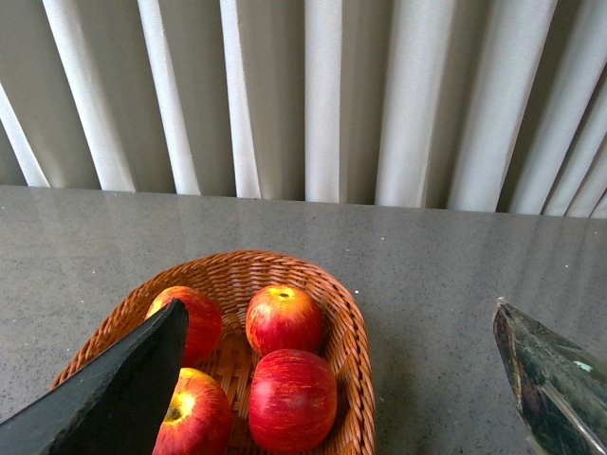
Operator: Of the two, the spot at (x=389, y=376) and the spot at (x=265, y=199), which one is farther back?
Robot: The spot at (x=265, y=199)
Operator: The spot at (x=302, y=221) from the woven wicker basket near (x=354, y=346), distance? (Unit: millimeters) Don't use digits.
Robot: Three hundred fifty-four millimetres
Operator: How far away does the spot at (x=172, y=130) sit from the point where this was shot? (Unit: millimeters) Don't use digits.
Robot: Six hundred fifty-three millimetres
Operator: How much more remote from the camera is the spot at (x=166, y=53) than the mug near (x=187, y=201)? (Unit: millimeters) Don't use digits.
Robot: Not in view
